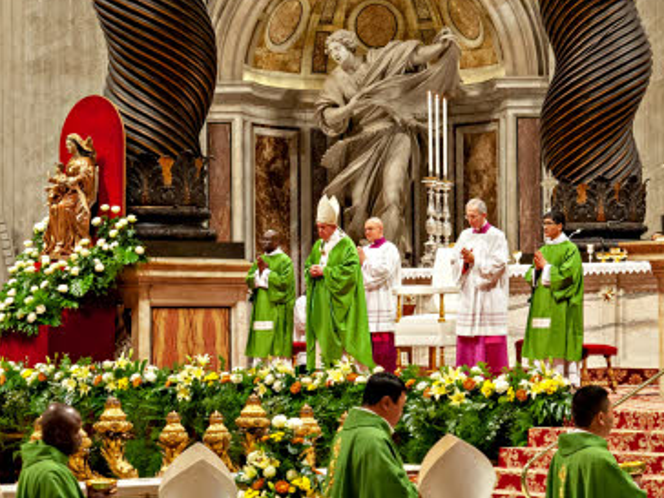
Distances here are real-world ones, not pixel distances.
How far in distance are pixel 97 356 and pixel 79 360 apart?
0.99 metres

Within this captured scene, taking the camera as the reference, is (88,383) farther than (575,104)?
No

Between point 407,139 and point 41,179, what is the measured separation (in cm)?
402

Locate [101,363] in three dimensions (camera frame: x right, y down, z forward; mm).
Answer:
(-1457, 726, 26179)

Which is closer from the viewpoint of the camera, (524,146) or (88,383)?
(88,383)

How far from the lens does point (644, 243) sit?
23.1 meters

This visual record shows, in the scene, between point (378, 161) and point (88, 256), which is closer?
point (88, 256)

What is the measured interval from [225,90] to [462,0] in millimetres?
2850

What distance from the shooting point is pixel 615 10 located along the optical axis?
3409 cm

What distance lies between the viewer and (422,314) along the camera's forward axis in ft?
113

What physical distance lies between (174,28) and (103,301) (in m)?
1.93

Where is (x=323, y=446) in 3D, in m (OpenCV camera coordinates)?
(-0.04, 1.04, 21.99)

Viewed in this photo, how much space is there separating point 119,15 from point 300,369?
11.0ft

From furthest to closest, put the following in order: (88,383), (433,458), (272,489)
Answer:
(88,383)
(272,489)
(433,458)

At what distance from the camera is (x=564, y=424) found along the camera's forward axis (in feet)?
73.7

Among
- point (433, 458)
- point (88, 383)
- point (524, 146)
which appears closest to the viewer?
point (433, 458)

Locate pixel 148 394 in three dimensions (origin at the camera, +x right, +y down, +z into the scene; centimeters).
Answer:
(-109, 87, 2458)

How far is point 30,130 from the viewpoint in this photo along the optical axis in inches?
1758

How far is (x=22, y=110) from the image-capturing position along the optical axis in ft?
146

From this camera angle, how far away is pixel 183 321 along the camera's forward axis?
28.3 m

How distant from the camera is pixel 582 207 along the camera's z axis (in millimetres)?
34556

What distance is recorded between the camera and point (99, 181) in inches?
1125

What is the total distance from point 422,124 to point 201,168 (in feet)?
54.9
